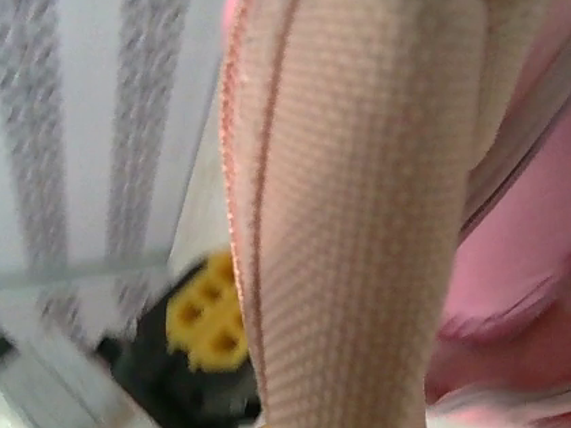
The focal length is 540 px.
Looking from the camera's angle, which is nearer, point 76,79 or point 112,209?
point 76,79

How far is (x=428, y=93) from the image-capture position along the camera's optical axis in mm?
53

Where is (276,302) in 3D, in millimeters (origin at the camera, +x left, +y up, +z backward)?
(1, -10, -62)

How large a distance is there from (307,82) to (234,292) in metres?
0.168

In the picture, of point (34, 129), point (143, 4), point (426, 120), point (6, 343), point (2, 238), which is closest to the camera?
point (426, 120)

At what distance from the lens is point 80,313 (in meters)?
0.976

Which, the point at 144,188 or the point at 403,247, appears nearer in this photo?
the point at 403,247

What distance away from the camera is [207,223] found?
0.770 meters

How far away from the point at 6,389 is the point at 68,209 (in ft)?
2.474

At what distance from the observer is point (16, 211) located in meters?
0.818

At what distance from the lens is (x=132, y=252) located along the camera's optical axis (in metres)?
1.024

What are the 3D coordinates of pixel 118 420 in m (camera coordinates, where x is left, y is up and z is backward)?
(0.046, -0.057, -0.146)

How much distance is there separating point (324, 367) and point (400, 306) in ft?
0.035

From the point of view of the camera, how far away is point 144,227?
96.6 cm

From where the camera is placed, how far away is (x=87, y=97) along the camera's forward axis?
672 mm

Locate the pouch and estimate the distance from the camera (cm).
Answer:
(345, 257), 5.5 cm

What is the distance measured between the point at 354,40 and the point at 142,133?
73.8 centimetres

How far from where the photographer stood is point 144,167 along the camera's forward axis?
2.699ft
